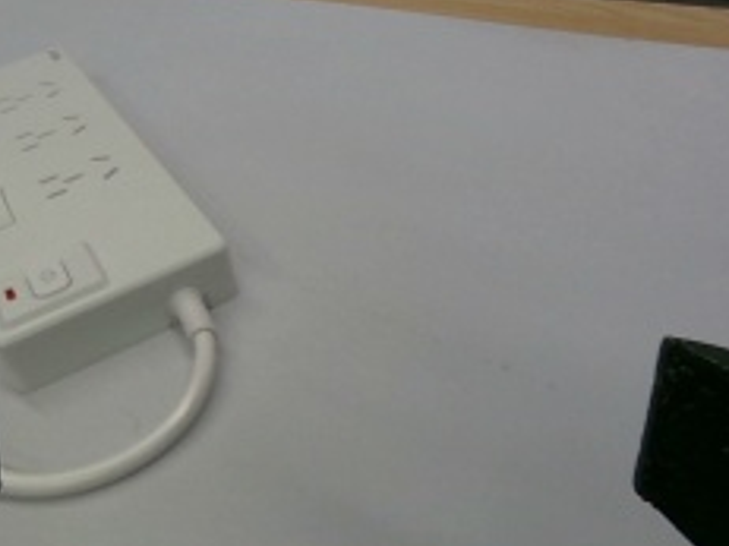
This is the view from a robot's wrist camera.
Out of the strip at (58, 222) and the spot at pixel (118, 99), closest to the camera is the strip at (58, 222).
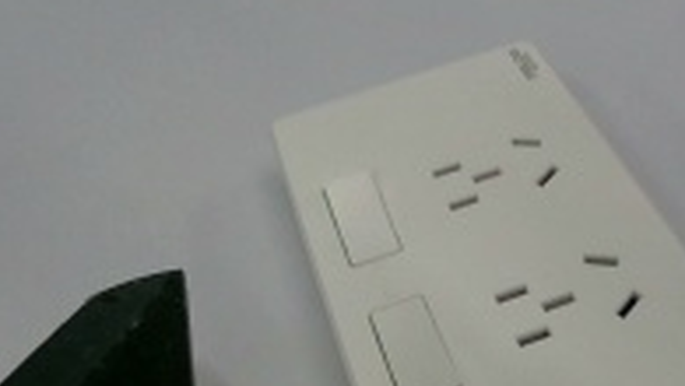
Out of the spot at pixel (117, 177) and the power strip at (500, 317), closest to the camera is the power strip at (500, 317).
